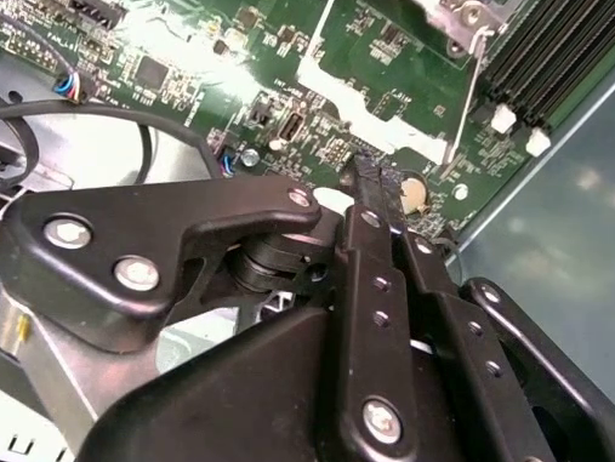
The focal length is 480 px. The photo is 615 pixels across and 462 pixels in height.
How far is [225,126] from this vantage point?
21.0cm

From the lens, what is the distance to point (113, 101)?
0.20 meters

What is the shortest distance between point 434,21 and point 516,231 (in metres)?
0.10

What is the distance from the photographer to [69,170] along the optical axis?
0.776ft

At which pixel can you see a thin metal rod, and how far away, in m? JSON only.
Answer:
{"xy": [463, 118], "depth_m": 0.206}

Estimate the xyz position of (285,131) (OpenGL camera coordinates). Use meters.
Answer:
(-0.009, 0.041, -0.199)

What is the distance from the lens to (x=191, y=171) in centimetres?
23.8

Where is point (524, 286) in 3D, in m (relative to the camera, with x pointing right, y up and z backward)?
(0.089, -0.023, -0.193)

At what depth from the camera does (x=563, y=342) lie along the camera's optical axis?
0.541ft

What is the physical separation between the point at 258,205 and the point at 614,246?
0.13 meters

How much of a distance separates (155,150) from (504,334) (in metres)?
0.18

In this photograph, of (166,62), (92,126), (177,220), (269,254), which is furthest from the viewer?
(92,126)

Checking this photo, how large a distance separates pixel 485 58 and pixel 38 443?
0.788 feet

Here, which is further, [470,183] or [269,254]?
[470,183]

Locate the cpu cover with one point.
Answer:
(393, 131)

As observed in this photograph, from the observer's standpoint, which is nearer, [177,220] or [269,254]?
[177,220]

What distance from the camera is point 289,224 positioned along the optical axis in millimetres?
107

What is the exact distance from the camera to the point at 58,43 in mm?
189

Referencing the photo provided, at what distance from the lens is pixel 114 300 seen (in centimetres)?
6.6
